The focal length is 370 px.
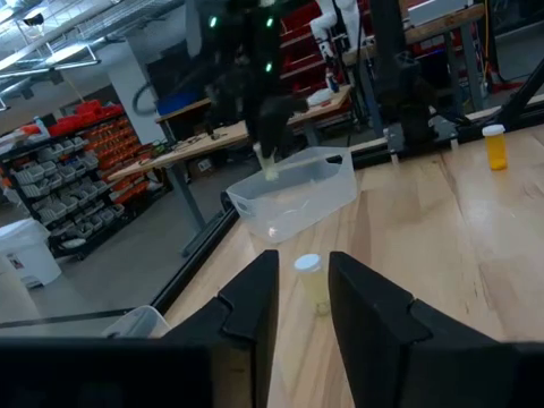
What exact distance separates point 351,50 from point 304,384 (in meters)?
2.236

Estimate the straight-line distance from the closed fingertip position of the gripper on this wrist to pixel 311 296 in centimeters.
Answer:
27.7

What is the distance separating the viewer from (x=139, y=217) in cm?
449.2

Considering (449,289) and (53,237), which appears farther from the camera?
(53,237)

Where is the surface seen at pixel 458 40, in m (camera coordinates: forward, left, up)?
(2.329, -1.197, 1.051)

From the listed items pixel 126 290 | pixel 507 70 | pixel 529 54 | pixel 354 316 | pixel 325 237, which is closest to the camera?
pixel 354 316

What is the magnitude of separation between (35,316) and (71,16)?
3.876 meters

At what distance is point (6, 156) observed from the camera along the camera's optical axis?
359.8 centimetres

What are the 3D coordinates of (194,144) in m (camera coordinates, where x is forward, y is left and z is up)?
(2.700, 0.567, 0.435)

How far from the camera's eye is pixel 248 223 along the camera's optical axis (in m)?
0.634

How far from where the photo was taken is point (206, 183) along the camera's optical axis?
4.576 m

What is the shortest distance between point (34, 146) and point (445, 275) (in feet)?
14.313

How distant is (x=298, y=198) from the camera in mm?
560

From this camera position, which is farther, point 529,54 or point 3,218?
point 3,218

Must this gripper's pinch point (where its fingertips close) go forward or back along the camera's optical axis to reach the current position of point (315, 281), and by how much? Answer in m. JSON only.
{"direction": "forward", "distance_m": 0.256}

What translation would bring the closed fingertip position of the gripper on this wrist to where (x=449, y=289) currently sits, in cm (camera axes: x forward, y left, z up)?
(23.5, -15.7, -6.1)

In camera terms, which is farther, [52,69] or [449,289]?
[52,69]

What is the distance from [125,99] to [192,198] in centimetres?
314.7

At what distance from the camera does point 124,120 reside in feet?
16.709

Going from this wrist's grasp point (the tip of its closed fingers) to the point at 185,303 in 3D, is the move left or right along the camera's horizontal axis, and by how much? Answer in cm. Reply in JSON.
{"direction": "left", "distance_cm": 13.0}

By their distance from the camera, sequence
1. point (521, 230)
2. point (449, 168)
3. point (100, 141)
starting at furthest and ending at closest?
point (100, 141)
point (449, 168)
point (521, 230)

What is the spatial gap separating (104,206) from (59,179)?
1.931 feet

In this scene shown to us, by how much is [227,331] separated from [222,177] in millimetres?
4520

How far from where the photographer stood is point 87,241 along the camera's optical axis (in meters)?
3.881

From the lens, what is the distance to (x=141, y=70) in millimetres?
5409

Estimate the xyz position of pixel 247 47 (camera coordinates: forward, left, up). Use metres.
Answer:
(0.505, 0.033, 0.215)

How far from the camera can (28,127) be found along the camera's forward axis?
3.960m
